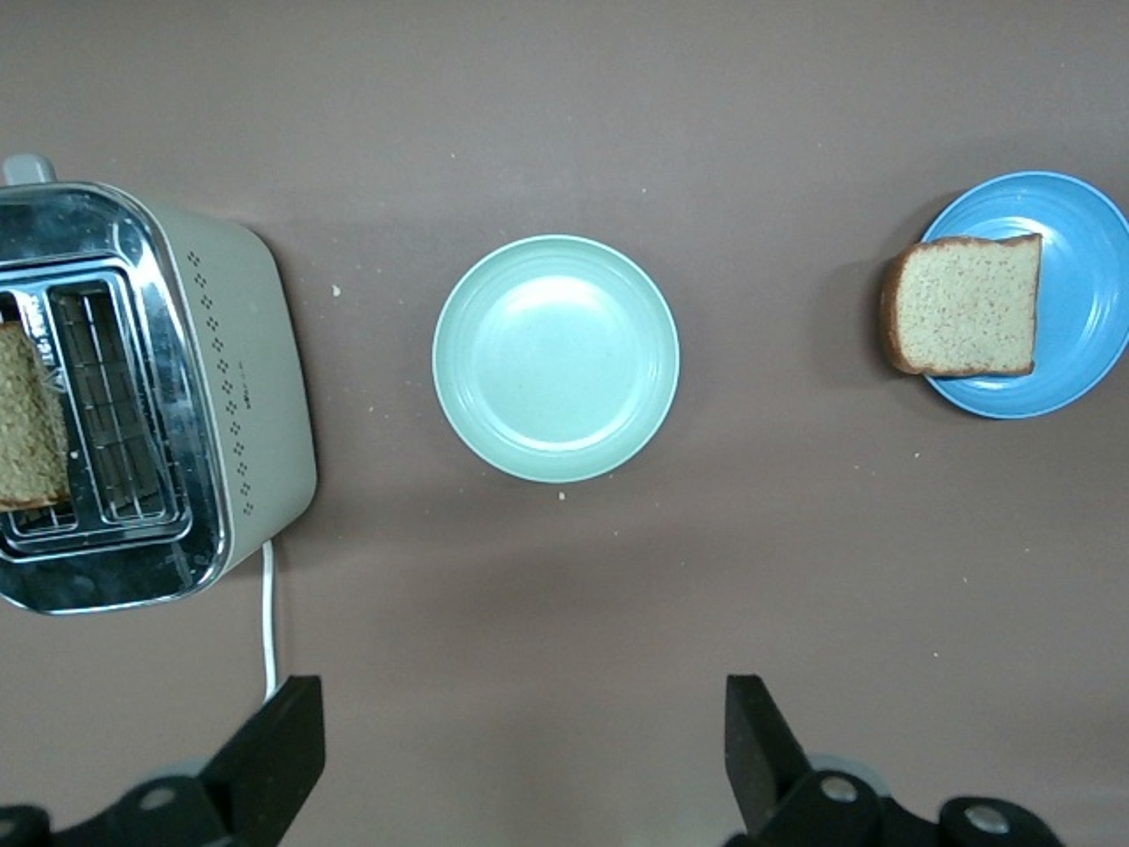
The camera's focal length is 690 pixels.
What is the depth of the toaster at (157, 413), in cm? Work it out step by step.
True size ≈ 23.7 cm
Edges: (157, 203), (157, 602)
Apparent size = 602 - 203 = 399 px
Distance from the camera = focal length · true size / apparent size = 690 · 23.7 / 399 = 41.0 cm
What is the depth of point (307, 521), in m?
0.592
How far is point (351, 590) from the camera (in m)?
0.603
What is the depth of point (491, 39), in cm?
53.1
